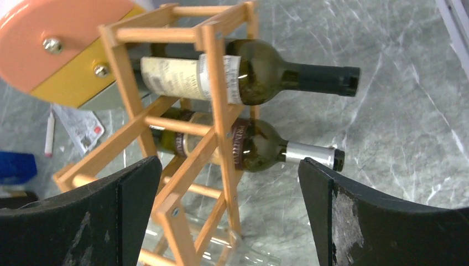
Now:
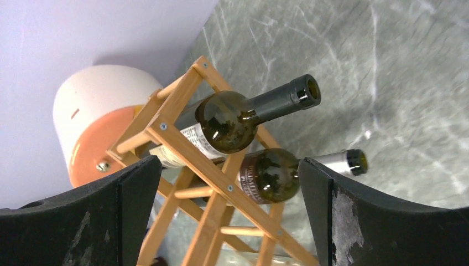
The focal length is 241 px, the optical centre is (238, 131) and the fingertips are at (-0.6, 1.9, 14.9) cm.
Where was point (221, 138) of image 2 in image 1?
[245, 83]
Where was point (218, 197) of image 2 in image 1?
[212, 140]
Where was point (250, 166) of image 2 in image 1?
[242, 126]
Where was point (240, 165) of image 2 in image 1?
[234, 121]
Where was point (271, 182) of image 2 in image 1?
[252, 150]
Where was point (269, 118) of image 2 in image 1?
[301, 88]
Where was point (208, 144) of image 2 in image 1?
[235, 81]
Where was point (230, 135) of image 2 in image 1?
[254, 86]
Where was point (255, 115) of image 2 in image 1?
[295, 78]
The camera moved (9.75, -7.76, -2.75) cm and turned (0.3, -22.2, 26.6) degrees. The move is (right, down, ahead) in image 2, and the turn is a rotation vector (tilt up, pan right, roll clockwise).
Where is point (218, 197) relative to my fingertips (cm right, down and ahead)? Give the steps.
In image 1: (212, 140)
Lens distortion: small
Without the rotation = (212, 140) rotated by (-0.3, 22.2, -26.6) degrees = (311, 131)
Shift in x = 311 − 218 = 93 px
Pixels from centre = 311 − 238 = 73 px
Depth = (focal length × move right − pixels from centre × move ahead) ÷ shift = (241 × 9.75 − 73 × (-2.75)) ÷ 93 = (2349.75 − (-200.75)) ÷ 93 = 2550.5 ÷ 93 = 27.4 cm
Right of the camera = (x − centre x) × depth ÷ focal length = (218 − 238) × 27.4 ÷ 241 = -2.3 cm
Down from the camera = (y − centre y) × depth ÷ focal length = (197 − 131) × 27.4 ÷ 241 = 7.5 cm
From the fingertips = (right, down, depth) − fingertips = (-2.3, 7.5, 27.4) − (-0.6, 1.9, 14.9) = (-1.7, 5.6, 12.5) cm
Would closing now pinch that exact spot? no
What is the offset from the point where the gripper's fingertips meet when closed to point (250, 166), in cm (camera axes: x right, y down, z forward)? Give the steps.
In image 1: (242, 126)
Lens distortion: small
Without the rotation = (242, 126) rotated by (-0.3, 22.2, -26.6) degrees = (335, 103)
Shift in x = 335 − 250 = 85 px
Pixels from centre = 335 − 238 = 97 px
Depth = (focal length × move right − pixels from centre × move ahead) ÷ shift = (241 × 9.75 − 97 × (-2.75)) ÷ 85 = (2349.75 − (-266.75)) ÷ 85 = 2616.5 ÷ 85 = 30.8 cm
Right of the camera = (x − centre x) × depth ÷ focal length = (250 − 238) × 30.8 ÷ 241 = 1.5 cm
Down from the camera = (y − centre y) × depth ÷ focal length = (166 − 131) × 30.8 ÷ 241 = 4.5 cm
From the fingertips = (right, down, depth) − fingertips = (1.5, 4.5, 30.8) − (-0.6, 1.9, 14.9) = (2.1, 2.6, 15.9) cm
Would closing now pinch that exact spot? no
